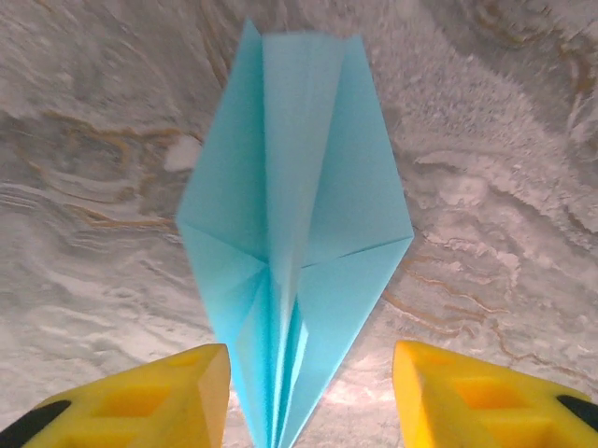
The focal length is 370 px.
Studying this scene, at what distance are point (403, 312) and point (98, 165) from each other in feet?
0.530

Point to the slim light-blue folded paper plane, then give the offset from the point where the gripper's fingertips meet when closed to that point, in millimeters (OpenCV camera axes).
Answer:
(294, 205), offset (-5, -42, 53)

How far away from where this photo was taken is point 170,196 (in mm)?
172

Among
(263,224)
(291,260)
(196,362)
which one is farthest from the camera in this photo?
(263,224)

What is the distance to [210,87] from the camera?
171 millimetres

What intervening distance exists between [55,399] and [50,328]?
130 mm

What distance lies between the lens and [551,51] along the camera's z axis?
181 millimetres

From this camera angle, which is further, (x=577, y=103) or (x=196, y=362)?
(x=577, y=103)

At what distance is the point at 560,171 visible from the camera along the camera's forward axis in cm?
18.3

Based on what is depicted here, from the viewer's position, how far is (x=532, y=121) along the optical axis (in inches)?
7.14

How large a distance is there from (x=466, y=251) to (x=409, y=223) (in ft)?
0.108

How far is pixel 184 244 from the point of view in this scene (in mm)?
164

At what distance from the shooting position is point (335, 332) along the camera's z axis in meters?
0.178

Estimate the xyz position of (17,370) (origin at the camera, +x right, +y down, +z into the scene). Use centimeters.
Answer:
(-13.5, 6.8, 17.0)

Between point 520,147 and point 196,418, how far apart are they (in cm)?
18.7

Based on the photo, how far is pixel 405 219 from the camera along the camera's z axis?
17.9 cm

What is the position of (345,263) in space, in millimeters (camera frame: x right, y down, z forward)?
(20, 19, 178)

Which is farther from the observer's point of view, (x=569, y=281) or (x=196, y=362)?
(x=569, y=281)
